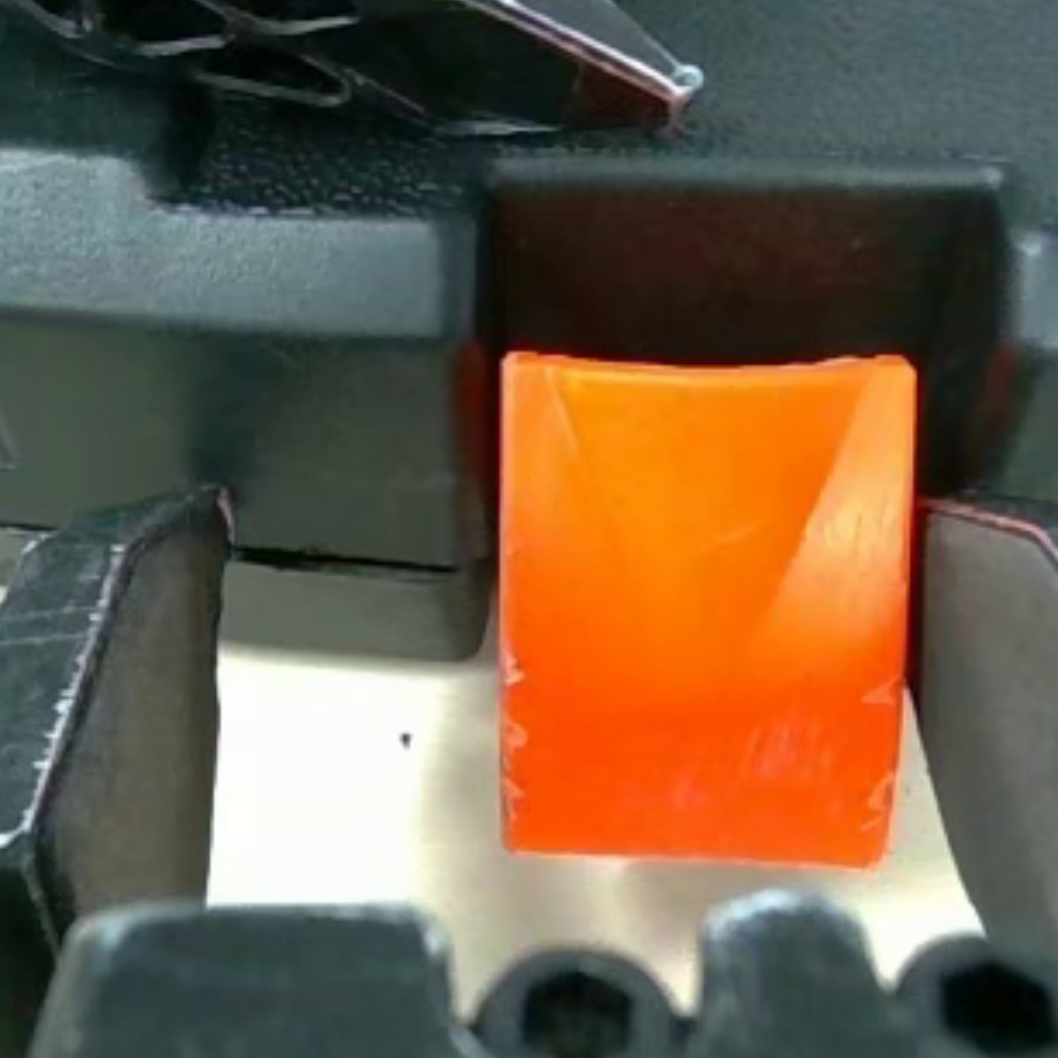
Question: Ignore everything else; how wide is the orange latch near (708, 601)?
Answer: approximately 29 millimetres

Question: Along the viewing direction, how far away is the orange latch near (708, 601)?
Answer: approximately 97 millimetres

